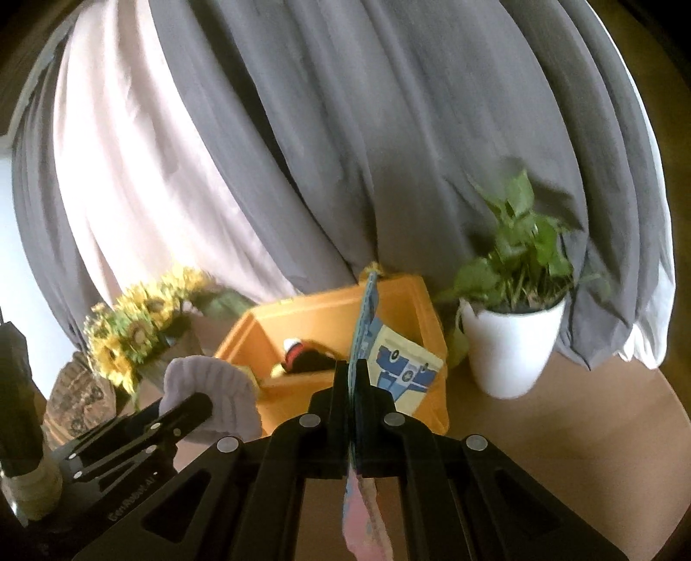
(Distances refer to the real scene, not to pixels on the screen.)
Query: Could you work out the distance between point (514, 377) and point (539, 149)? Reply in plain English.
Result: Estimated: 28.2cm.
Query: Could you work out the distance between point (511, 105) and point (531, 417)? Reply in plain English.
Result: Estimated: 38.7cm.
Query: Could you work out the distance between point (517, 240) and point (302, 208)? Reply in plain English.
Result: Estimated: 28.2cm.
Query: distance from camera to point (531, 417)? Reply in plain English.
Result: 26.0cm.
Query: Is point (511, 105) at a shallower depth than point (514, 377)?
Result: Yes.
